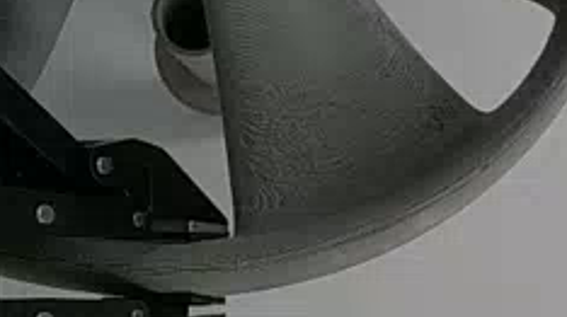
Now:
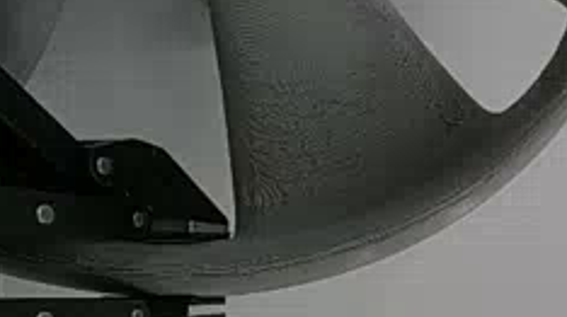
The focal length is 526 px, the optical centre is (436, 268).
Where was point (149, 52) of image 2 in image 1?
[174, 146]
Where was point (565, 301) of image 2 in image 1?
out of view
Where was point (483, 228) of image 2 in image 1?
[421, 276]
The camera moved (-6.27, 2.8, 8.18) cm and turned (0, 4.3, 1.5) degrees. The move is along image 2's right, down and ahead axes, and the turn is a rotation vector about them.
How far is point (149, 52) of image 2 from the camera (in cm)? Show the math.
Same point in image 1: (174, 146)
Lens distortion: small
Corrected for the turn = (174, 146) rotated by (0, -4.3, -1.5) degrees = (119, 149)
Disparity in y = 149 − 52 = 97 px
Pixels from centre = 149 − 268 = -119 px
Depth = (focal length × move down − pixels from centre × move ahead) / disparity = (526 × 2.8 − (-119) × 8.18) / 97 = (1472.8 − (-973.42)) / 97 = 2446.22 / 97 = 25.2 cm
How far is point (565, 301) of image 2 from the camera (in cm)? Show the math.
Same point in image 1: out of view, so can't triangulate
Depth by eye ≈ 29.2 cm
